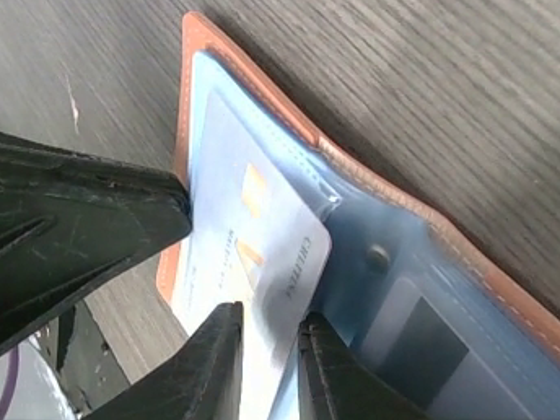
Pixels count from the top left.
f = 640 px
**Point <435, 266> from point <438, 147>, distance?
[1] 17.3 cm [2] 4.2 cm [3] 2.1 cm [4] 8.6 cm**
[3] 2.1 cm

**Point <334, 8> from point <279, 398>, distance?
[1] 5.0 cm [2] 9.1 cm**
[2] 9.1 cm

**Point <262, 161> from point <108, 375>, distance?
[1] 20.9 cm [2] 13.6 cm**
[1] 20.9 cm

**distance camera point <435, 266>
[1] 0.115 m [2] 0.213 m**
[1] 0.115 m

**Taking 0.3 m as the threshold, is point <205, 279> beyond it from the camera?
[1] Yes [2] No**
[2] No

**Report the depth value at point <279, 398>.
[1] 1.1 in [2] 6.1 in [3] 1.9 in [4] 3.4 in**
[2] 6.1 in

